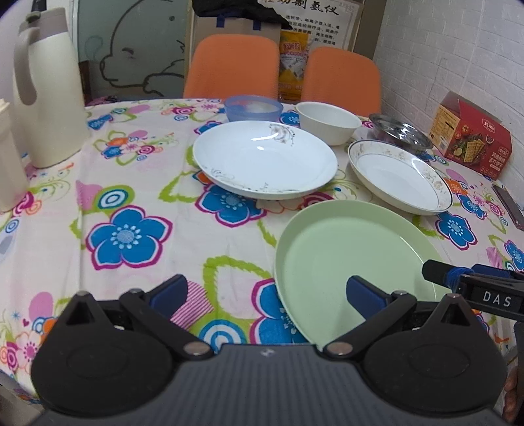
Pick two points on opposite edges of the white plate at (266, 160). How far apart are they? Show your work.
Physical size ≈ 16.6 cm
Edges: (193, 151), (337, 168)
Apparent size = √((337 - 193)² + (168 - 151)²) = 145 px
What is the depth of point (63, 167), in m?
0.260
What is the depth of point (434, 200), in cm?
29.5
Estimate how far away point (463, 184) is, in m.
0.380
